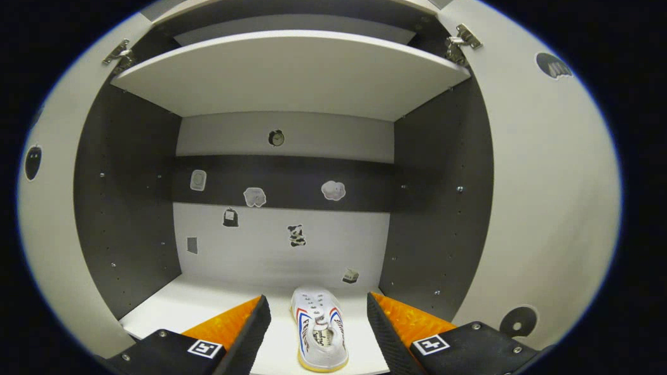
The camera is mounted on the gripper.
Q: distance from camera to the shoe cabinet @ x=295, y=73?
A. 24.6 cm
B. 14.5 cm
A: A
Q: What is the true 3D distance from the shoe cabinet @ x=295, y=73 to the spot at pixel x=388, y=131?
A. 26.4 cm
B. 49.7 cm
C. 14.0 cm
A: A
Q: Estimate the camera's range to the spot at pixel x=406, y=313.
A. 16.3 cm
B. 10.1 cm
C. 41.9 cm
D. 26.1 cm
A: B
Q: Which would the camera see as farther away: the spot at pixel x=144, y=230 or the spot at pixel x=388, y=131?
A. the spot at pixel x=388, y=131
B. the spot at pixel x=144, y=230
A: A
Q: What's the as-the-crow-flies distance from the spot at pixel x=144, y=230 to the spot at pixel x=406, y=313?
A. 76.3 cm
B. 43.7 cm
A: B
